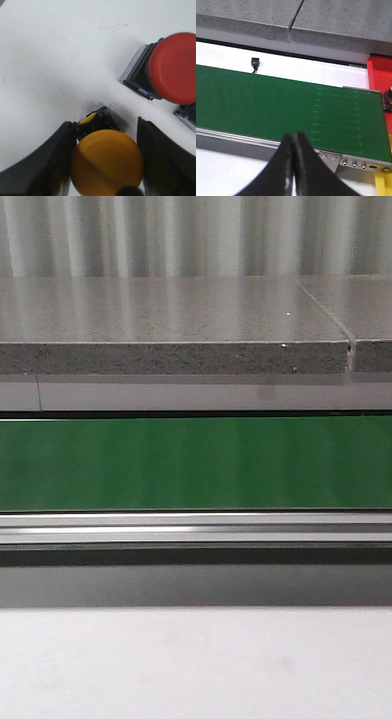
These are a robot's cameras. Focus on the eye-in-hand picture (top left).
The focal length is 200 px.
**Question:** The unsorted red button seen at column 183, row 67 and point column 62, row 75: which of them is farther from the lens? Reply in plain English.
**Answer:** Between point column 62, row 75 and the unsorted red button seen at column 183, row 67, the one that lies farther from the camera is point column 62, row 75.

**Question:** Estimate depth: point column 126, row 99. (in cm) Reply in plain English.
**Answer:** Looking through the camera, point column 126, row 99 is about 17.9 cm away.

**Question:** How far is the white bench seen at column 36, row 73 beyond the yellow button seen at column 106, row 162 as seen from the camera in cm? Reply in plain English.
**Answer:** The depth gap between the yellow button seen at column 106, row 162 and the farther white bench seen at column 36, row 73 is 6.8 cm.

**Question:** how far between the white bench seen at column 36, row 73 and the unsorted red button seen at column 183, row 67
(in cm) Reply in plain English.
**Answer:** In the real scene, the white bench seen at column 36, row 73 and the unsorted red button seen at column 183, row 67 are separated by 11.7 cm, point to point.

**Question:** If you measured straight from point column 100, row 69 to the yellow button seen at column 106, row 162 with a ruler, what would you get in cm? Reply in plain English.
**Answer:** In the real scene, point column 100, row 69 and the yellow button seen at column 106, row 162 are separated by 9.3 cm, point to point.

